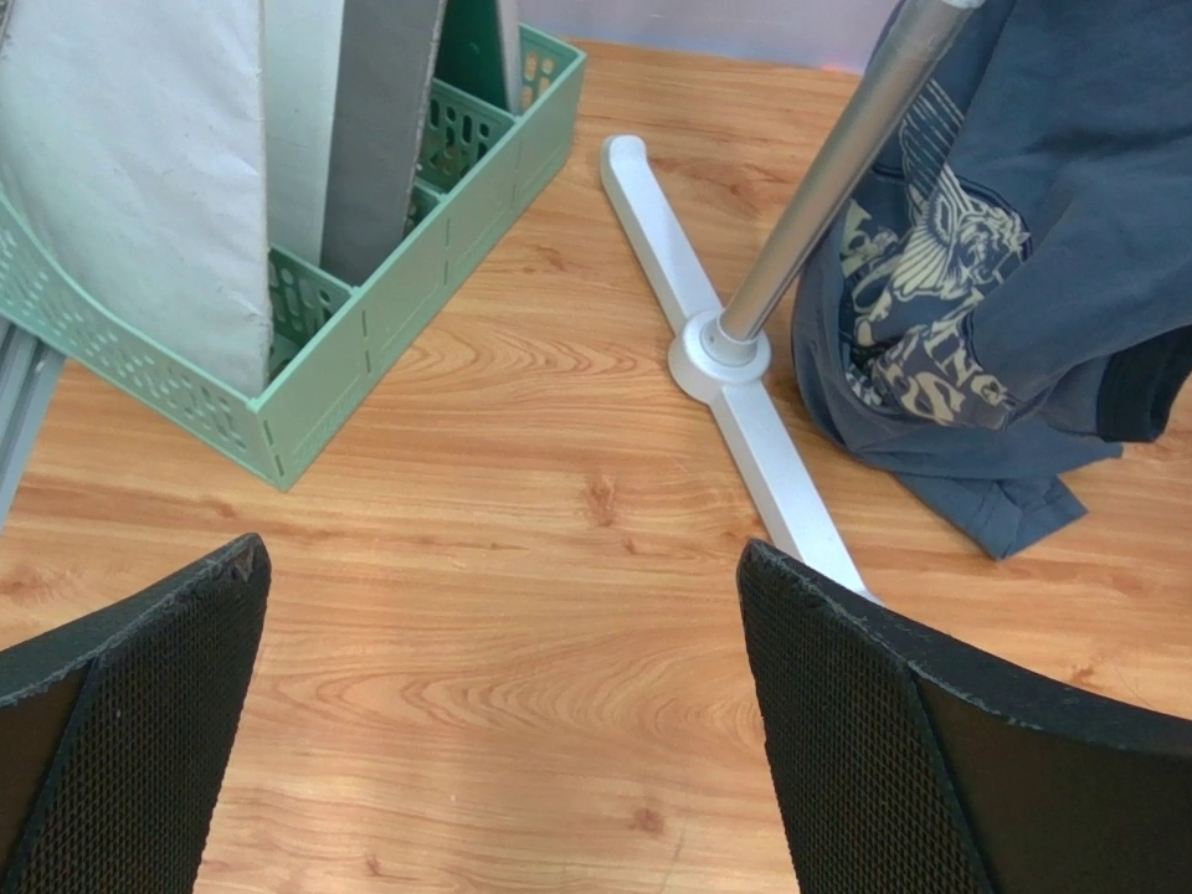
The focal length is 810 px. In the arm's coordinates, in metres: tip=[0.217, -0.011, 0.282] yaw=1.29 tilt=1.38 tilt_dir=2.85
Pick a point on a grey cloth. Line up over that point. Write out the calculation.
Grey cloth: at (1054, 250)
Spot straight below the gripper: (455, 770)
Error right in the image ≈ 0.207 m
Error up in the image ≈ 0.155 m
Image right, in the arm's axes = (cos(yaw), sin(yaw)) = (cos(1.29), sin(1.29)) = (0.277, 0.961)
Image up, in the arm's axes = (-sin(yaw), cos(yaw)) = (-0.961, 0.277)
Move = error right × image right + error up × image up = 0.207 × (0.277, 0.961) + 0.155 × (-0.961, 0.277) = (-0.092, 0.242) m
Goal = tip + move = (0.217, -0.011) + (-0.092, 0.242) = (0.125, 0.231) m
Distance to move = √((-0.092)² + 0.242²) = 0.259 m
Lined up to begin with (within 0.02 m)? 0.259 ≥ 0.02, so no
